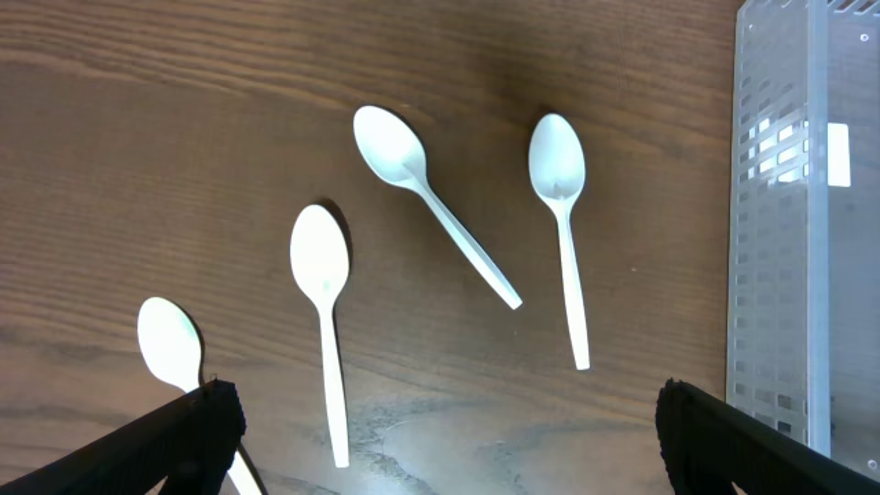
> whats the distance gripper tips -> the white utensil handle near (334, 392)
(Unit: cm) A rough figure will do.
22 centimeters
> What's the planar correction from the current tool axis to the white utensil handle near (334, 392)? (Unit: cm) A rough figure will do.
7 centimeters left and 14 centimeters down
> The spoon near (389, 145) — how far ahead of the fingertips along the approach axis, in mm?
232 millimeters
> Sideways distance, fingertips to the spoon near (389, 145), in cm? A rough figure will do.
4 centimeters left
